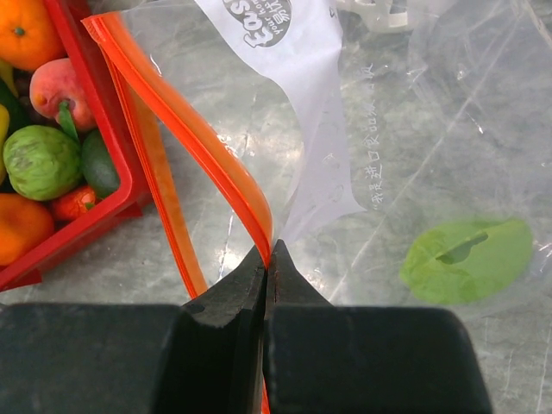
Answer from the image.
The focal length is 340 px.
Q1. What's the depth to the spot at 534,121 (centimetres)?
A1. ~26.2 cm.

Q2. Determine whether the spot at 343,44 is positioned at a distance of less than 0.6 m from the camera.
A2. Yes.

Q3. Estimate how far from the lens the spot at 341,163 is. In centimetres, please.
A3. ~30.6 cm.

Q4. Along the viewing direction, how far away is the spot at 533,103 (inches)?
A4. ~10.3 in.

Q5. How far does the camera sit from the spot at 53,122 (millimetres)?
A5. ~351 mm.

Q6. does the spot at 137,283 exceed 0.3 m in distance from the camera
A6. Yes.

